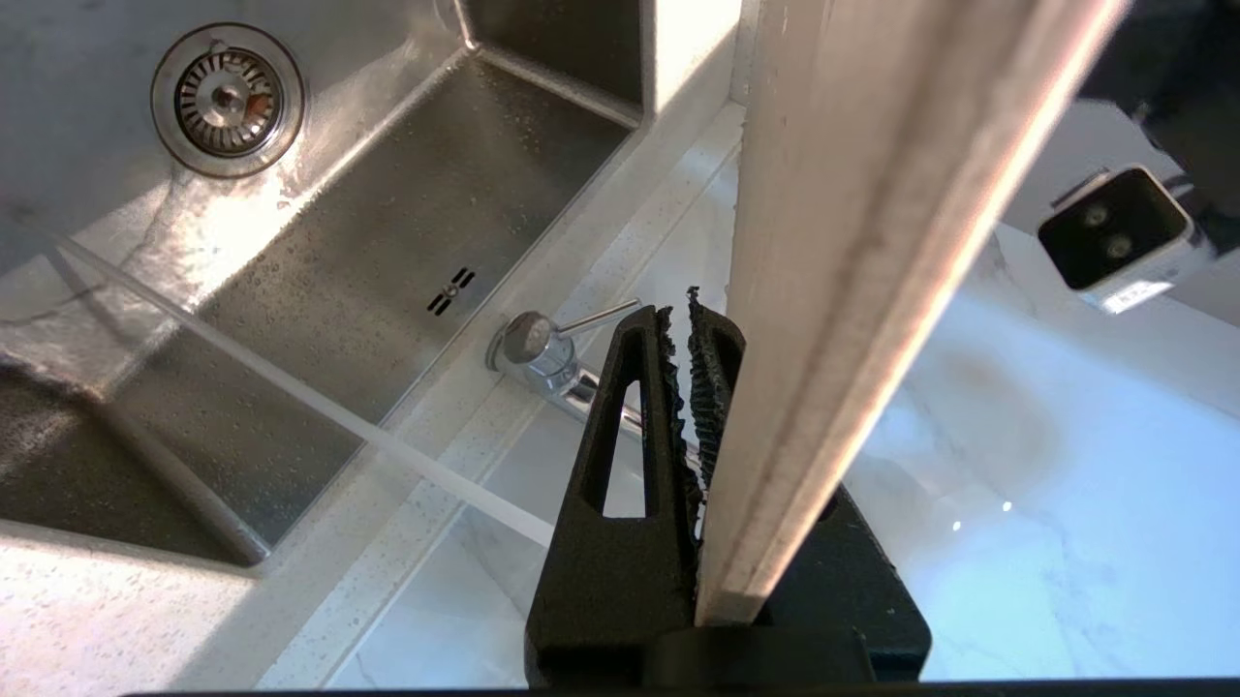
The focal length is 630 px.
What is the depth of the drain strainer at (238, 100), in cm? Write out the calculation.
Physical span ≈ 10.9 cm
Edges: (151, 100), (302, 100)
Apparent span = 302 - 151 = 151 px
Distance = focal length × physical span / apparent span = 630 × 10.9 / 151 = 45.5 cm
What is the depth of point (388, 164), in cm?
58.4
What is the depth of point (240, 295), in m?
0.53
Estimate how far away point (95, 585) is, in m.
0.31
